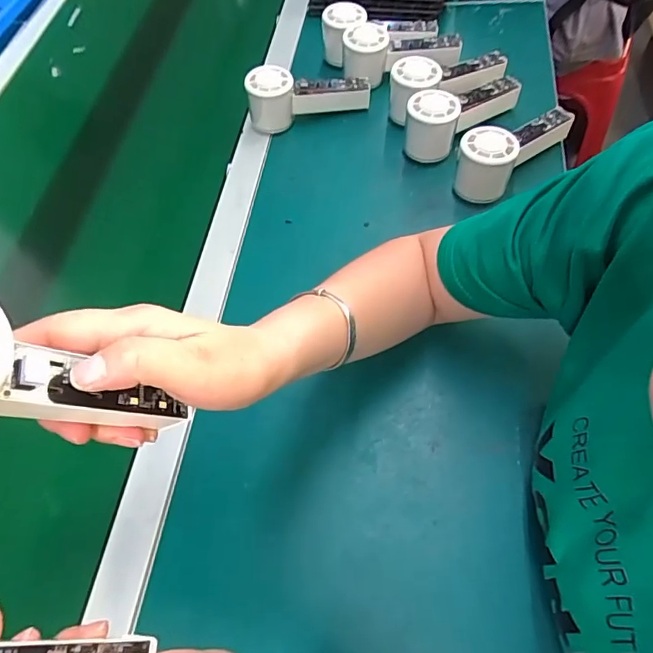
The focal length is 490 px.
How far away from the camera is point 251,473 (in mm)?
422

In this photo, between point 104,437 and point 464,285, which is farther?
point 464,285

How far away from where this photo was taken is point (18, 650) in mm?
177

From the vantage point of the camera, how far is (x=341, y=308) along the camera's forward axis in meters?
0.334

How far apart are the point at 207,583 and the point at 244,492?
0.073 metres

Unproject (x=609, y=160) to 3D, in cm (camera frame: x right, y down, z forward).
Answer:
(15.5, -9.1, 27.1)

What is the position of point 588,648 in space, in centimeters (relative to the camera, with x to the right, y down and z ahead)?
(13.9, 17.1, 26.2)

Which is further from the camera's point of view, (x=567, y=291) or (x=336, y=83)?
(x=336, y=83)

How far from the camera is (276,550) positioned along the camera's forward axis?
39.4 cm

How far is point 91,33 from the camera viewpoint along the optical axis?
1.171m

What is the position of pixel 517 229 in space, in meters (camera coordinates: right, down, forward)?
(0.124, -0.063, 0.321)

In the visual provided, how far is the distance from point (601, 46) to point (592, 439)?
42.97 inches

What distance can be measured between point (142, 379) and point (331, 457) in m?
0.245

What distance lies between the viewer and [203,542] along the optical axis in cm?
39.2

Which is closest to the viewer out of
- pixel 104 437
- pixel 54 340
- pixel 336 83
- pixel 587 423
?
pixel 54 340

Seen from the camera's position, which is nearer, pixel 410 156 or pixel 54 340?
pixel 54 340

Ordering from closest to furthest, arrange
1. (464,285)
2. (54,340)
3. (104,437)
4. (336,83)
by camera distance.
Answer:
(54,340), (104,437), (464,285), (336,83)

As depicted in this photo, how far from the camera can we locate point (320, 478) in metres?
0.420

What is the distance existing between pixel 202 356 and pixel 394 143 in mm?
473

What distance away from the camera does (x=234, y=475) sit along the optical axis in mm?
422

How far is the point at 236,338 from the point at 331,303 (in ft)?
0.337

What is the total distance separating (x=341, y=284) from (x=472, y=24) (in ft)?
1.905

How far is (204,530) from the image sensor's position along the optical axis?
0.397 metres
